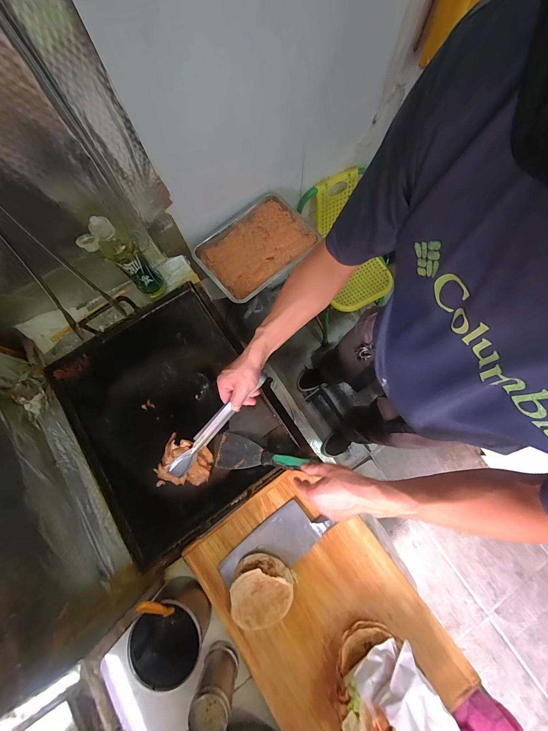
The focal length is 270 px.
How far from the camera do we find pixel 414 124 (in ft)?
0.742

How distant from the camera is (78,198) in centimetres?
49.3

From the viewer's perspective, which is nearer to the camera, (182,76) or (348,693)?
(348,693)

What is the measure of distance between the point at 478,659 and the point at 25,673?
1.496 m

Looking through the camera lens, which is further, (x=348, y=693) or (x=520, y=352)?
(x=348, y=693)

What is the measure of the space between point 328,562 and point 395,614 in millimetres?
138

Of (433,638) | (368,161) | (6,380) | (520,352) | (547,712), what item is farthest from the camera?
(547,712)

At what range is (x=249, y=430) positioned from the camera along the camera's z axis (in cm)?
60.3

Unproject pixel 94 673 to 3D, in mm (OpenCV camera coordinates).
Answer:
(-222, 381, 334)

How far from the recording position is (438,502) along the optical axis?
1.176 feet

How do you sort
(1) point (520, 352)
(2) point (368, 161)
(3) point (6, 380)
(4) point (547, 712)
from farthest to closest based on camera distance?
(4) point (547, 712)
(2) point (368, 161)
(3) point (6, 380)
(1) point (520, 352)

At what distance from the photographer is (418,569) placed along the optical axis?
117.8 cm

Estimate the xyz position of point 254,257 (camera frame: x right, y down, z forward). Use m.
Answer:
(-0.058, -0.319, 0.797)

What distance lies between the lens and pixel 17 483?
19.09 inches

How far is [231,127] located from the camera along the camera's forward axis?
2.159ft

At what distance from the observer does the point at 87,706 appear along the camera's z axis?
0.314 m

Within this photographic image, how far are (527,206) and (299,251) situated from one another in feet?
2.177

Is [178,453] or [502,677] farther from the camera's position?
[502,677]

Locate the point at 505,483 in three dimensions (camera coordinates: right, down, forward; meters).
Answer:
(0.292, 0.149, 0.341)

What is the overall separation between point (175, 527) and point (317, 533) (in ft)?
1.093

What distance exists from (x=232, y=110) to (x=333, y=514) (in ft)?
2.817

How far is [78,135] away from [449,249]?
0.561 metres

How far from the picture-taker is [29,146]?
1.320 feet
